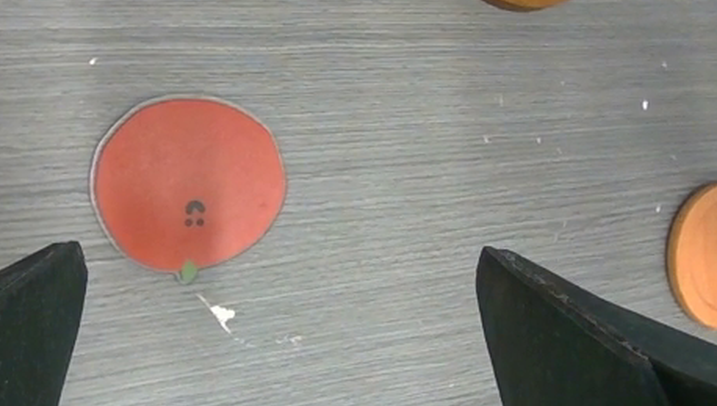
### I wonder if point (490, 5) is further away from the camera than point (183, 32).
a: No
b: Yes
b

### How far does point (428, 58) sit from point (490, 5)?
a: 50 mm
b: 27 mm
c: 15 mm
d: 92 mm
a

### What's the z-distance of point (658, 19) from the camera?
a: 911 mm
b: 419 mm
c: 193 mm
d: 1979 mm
b

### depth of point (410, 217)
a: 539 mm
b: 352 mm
b

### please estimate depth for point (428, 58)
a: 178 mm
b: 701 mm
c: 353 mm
c

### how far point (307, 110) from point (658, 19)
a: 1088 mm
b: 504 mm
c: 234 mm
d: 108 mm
c

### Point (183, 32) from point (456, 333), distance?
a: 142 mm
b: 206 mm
b

